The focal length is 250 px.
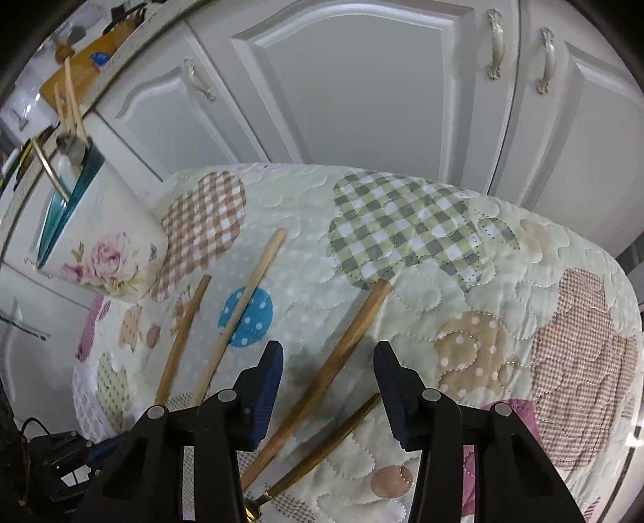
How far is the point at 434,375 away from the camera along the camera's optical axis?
0.11 metres

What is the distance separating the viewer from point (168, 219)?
0.23m

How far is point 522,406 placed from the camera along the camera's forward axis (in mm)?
90

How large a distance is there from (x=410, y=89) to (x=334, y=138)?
0.542 ft

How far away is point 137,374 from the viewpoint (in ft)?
0.53

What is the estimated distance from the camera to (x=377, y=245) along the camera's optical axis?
0.15 meters

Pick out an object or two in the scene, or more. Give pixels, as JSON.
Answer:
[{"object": "floral holder", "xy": [100, 250]}]

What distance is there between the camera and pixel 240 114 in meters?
0.36

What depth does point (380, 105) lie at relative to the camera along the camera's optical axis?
0.939 feet

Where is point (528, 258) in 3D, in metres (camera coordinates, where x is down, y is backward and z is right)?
(-0.017, -0.116, 0.127)

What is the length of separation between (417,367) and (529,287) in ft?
0.28

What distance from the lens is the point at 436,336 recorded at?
0.12 meters

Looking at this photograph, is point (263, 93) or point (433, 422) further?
point (263, 93)

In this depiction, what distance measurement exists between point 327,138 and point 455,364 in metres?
0.41

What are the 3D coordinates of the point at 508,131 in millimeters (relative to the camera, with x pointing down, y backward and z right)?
(-225, -233, 268)

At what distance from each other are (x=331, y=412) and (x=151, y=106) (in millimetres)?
636

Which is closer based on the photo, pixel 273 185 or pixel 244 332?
pixel 244 332

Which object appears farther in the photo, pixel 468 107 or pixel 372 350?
pixel 468 107
